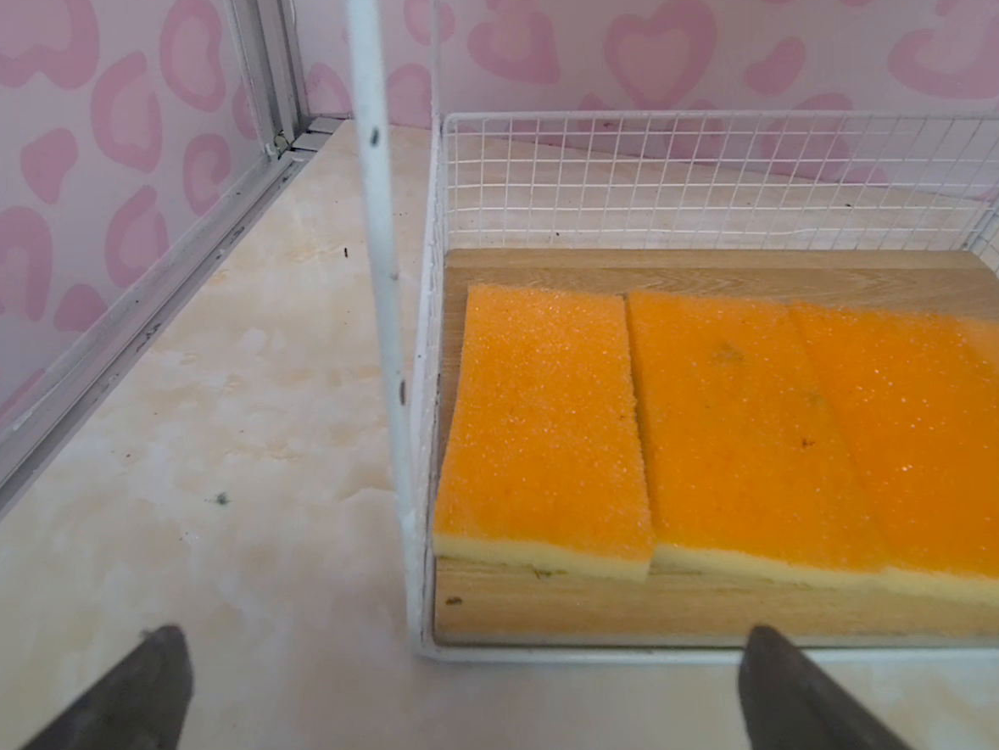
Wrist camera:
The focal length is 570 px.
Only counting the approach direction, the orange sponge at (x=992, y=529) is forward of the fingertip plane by 2.8 inches.
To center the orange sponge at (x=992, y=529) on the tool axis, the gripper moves 6.7 inches right and 1.7 inches down.
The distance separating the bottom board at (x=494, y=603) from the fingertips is 3.7 inches.
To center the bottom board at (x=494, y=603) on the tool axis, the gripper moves 0.5 inches right and 2.6 inches down.
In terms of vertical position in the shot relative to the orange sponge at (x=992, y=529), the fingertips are further down.
